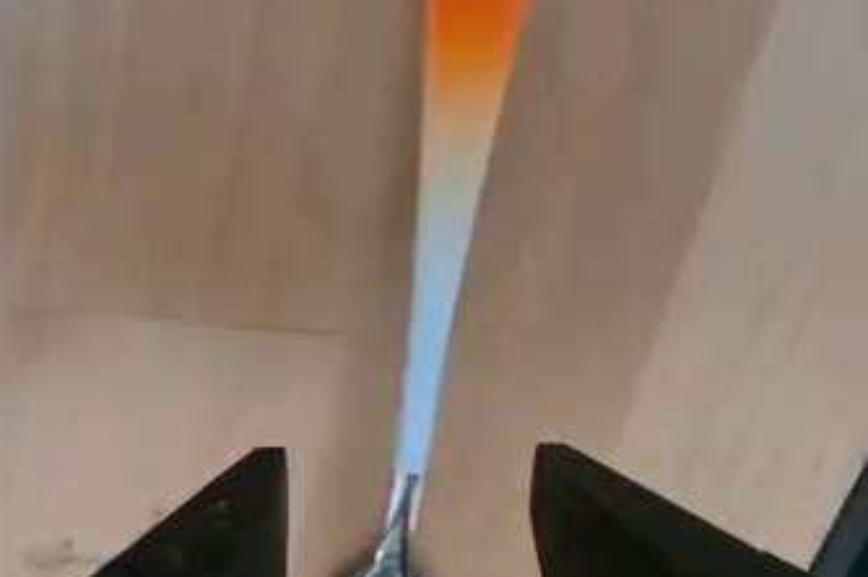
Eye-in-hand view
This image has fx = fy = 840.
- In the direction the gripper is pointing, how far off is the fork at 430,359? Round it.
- 3 centimeters.
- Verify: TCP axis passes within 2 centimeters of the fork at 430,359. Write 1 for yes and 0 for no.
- 1
